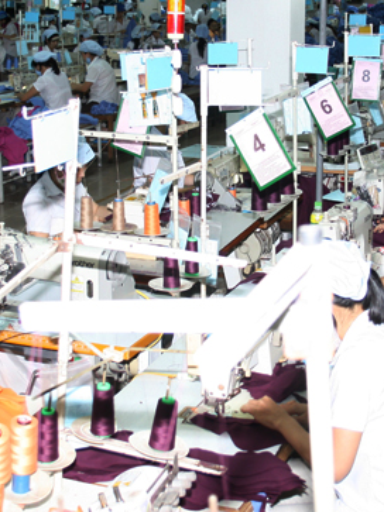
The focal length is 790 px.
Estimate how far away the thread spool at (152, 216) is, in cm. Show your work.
Opposite edges: (150, 201), (151, 236)
True span ≈ 18.2 cm
Span in pixels = √((151 - 150)² + (236 - 201)²) = 35 px
Distance from the camera = focal length · true span / span in pixels = 790 · 18.2 / 35 = 410.8 cm
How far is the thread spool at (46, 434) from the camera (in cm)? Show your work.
Opposite edges: (47, 406), (47, 462)
True span ≈ 15.1 cm
Span in pixels = 462 - 406 = 56 px
Distance from the camera = focal length · true span / span in pixels = 790 · 15.1 / 56 = 213.0 cm
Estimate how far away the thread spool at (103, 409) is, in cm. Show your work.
Opposite edges: (102, 381), (102, 437)
True span ≈ 17.4 cm
Span in pixels = 437 - 381 = 56 px
Distance from the camera = focal length · true span / span in pixels = 790 · 17.4 / 56 = 245.5 cm
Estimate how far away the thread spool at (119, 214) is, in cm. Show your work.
Opposite edges: (117, 197), (119, 232)
True span ≈ 19.6 cm
Span in pixels = √((119 - 117)² + (232 - 197)²) = 35 px
Distance from the camera = focal length · true span / span in pixels = 790 · 19.6 / 35 = 442.4 cm
